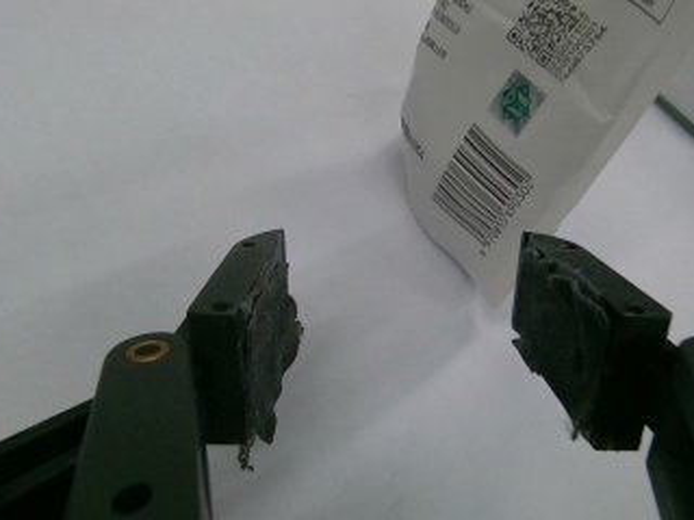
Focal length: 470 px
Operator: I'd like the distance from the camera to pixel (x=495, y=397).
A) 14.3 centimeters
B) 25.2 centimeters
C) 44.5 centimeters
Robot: A)
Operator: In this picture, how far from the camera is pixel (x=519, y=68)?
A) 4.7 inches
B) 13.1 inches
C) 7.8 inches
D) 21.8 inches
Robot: A)
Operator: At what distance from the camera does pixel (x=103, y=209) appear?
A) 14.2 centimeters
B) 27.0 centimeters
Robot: A)
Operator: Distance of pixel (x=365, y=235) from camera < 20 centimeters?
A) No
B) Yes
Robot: B)
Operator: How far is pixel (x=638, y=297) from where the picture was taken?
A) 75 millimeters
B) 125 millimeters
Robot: A)
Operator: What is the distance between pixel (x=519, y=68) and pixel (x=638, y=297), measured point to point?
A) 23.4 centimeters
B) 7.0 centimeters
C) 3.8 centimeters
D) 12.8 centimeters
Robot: B)
